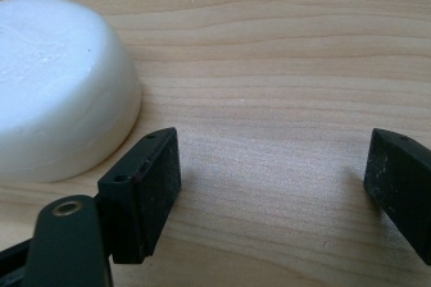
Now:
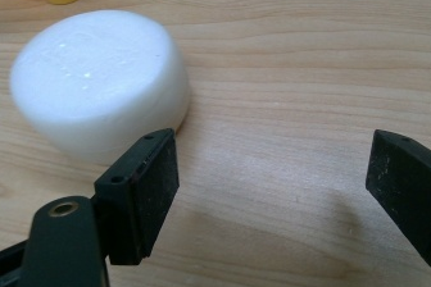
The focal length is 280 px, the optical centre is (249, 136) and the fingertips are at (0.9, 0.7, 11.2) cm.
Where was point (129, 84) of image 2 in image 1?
[51, 87]
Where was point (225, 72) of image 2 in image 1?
[184, 66]
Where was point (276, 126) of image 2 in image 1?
[241, 126]
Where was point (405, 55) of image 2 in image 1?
[383, 41]
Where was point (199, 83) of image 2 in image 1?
[154, 81]
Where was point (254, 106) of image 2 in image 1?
[217, 105]
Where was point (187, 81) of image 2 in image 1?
[138, 79]
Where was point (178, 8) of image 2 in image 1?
out of view
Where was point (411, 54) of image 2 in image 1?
[389, 39]
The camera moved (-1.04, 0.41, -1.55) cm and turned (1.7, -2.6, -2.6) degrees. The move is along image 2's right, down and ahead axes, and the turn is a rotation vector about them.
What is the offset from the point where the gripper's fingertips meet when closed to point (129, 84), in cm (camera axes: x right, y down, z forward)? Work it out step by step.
In image 1: (51, 87)
Lens distortion: small
With the camera's turn undone = (51, 87) rotated by (-1.7, 2.6, 2.6) degrees = (73, 89)
Shift in x = 73 - 129 = -56 px
Pixels from centre = 73 - 249 = -176 px
Depth = (focal length × move right - pixels from centre × move ahead) / shift = (280 × (-1.04) - (-176) × (-1.55)) / (-56) = (-291.2 - 272.8) / (-56) = -564 / (-56) = 10.1 cm
Right of the camera = (x - centre x) × depth / focal length = (129 - 249) × 10.1 / 280 = -4.3 cm
Down from the camera = (y - centre y) × depth / focal length = (84 - 136) × 10.1 / 280 = -1.9 cm
From the fingertips = (right, down, depth) - fingertips = (-4.3, -1.9, 10.1) - (0.9, 0.7, 11.2) = (-5.2, -2.6, -1.1) cm
Is that point where the fingertips would close? no
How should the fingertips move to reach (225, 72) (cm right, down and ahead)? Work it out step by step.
In image 1: (184, 66)
Lens distortion: small
With the camera's turn undone = (184, 66) rotated by (-1.7, 2.6, 2.6) degrees = (201, 73)
Shift in x = 201 - 225 = -24 px
Pixels from centre = 201 - 249 = -48 px
Depth = (focal length × move right - pixels from centre × move ahead) / shift = (280 × (-1.04) - (-48) × (-1.55)) / (-24) = (-291.2 - 74.4) / (-24) = -365.6 / (-24) = 15.2 cm
Right of the camera = (x - centre x) × depth / focal length = (225 - 249) × 15.2 / 280 = -1.3 cm
Down from the camera = (y - centre y) × depth / focal length = (72 - 136) × 15.2 / 280 = -3.5 cm
From the fingertips = (right, down, depth) - fingertips = (-1.3, -3.5, 15.2) - (0.9, 0.7, 11.2) = (-2.2, -4.2, 4.0) cm
Is that point where the fingertips would close? no
